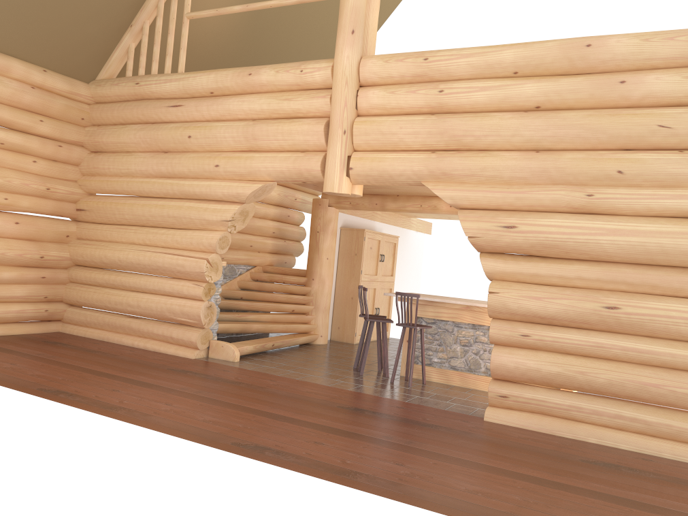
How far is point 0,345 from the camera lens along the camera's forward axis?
8.81 metres

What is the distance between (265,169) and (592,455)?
5593 mm

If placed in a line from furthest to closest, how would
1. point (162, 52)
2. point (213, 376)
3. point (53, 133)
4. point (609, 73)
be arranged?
point (162, 52)
point (53, 133)
point (213, 376)
point (609, 73)

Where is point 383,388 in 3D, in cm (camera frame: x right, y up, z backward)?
(54, -179, -828)

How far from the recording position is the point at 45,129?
32.6ft

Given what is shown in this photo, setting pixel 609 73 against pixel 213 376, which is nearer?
pixel 609 73

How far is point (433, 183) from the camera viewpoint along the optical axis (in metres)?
7.61

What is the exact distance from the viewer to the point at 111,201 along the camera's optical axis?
10.3 meters

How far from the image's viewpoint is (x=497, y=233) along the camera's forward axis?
23.2 ft

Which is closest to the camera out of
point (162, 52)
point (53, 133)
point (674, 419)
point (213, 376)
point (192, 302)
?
point (674, 419)

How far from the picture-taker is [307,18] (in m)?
13.0

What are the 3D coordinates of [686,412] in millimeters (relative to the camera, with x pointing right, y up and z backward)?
(3528, -1593, -6200)

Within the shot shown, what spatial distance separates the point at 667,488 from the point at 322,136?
226 inches

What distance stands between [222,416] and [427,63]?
194 inches

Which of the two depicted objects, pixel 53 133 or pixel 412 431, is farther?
pixel 53 133

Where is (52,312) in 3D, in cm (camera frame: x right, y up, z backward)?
(-502, -93, -1041)

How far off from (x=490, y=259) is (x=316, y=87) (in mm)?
3531

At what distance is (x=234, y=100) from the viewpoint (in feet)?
30.1

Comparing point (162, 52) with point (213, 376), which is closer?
point (213, 376)

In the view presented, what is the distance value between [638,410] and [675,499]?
153 cm

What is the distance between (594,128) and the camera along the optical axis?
21.9 feet

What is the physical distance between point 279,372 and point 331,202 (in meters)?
4.35

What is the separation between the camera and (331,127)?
818cm
